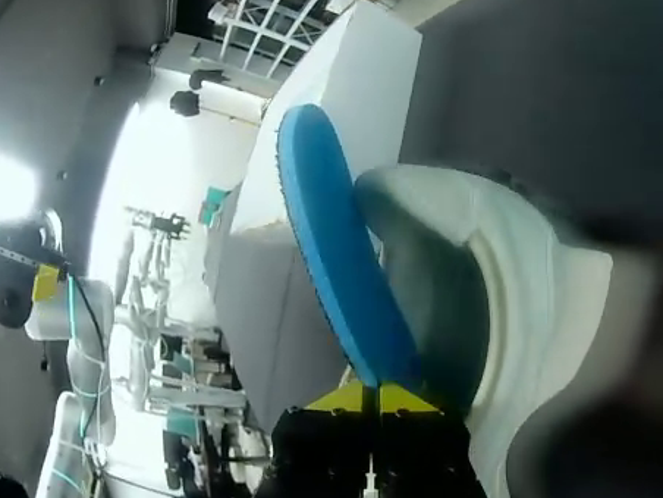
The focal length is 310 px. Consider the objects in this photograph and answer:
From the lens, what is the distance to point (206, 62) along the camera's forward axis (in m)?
4.102

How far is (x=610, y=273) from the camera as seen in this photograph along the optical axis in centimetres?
10.6

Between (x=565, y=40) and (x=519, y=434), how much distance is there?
0.272 m

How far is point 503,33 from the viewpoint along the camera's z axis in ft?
0.647

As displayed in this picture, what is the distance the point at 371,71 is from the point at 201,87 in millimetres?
4970

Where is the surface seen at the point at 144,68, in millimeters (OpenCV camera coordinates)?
(-3123, -2896, 3695)

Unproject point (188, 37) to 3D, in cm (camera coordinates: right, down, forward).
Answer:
(-253.7, -352.5, 390.7)

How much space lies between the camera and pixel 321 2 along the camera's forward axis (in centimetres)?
290.8

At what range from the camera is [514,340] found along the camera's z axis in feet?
0.351

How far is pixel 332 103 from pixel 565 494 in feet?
1.135

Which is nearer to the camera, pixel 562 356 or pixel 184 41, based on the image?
pixel 562 356

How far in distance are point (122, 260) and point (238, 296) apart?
2.798 ft

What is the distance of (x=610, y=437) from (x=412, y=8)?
9.850 feet

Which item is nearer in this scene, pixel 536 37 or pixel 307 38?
pixel 536 37

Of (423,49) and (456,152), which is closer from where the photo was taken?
(456,152)

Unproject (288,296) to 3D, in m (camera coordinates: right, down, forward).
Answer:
(-0.074, 0.078, 0.519)

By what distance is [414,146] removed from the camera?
11.20 inches

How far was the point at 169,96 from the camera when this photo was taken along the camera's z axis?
12.977ft

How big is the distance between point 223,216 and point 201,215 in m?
1.134

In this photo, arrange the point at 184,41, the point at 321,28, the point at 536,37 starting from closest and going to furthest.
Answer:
the point at 536,37
the point at 321,28
the point at 184,41

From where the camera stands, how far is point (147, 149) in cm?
388.0

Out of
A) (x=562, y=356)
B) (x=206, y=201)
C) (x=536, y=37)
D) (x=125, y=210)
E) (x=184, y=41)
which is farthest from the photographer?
(x=184, y=41)

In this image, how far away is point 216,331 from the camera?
3601 millimetres
